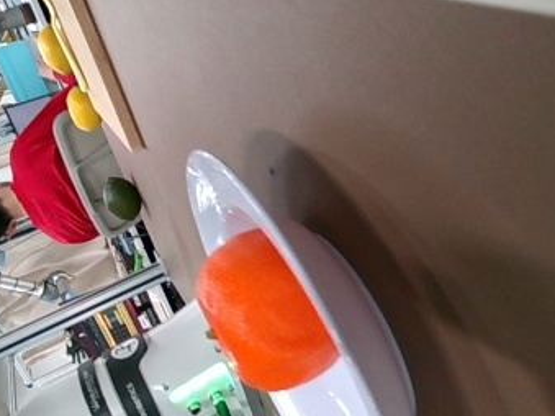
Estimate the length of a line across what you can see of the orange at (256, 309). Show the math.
Actual span: about 6.6 cm
Endpoints: (219, 250), (302, 382)
Apparent span = sqrt((302 - 219)^2 + (382 - 250)^2) = 156 px
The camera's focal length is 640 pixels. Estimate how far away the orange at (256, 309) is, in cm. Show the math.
Depth = focal length * actual span / apparent span = 640 * 6.6 / 156 = 27.1 cm
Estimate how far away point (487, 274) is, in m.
0.175
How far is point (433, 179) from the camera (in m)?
0.180
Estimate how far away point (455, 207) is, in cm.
17.6
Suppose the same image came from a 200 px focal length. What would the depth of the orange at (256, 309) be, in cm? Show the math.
Depth = focal length * actual span / apparent span = 200 * 6.6 / 156 = 8.5 cm
